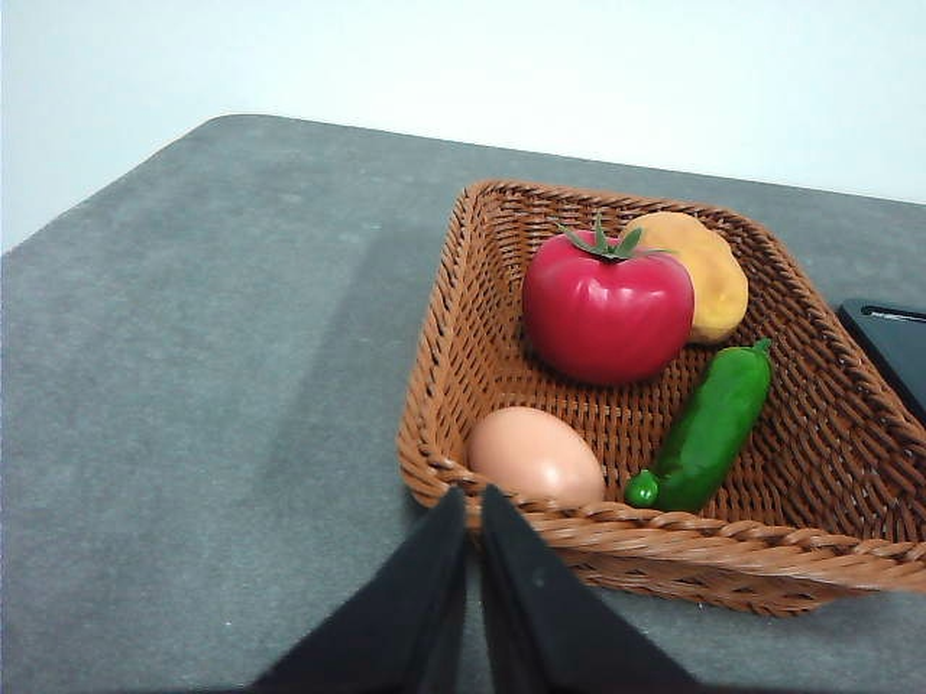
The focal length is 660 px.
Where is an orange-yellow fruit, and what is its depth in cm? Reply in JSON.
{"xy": [709, 268], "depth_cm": 35.8}
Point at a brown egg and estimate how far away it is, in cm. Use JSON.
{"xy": [536, 457], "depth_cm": 24.2}
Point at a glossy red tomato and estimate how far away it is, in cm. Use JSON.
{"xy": [608, 305], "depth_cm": 30.2}
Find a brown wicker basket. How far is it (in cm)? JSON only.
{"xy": [478, 245], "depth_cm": 37.6}
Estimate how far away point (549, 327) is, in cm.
32.0
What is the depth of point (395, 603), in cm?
8.2
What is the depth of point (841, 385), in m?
0.293
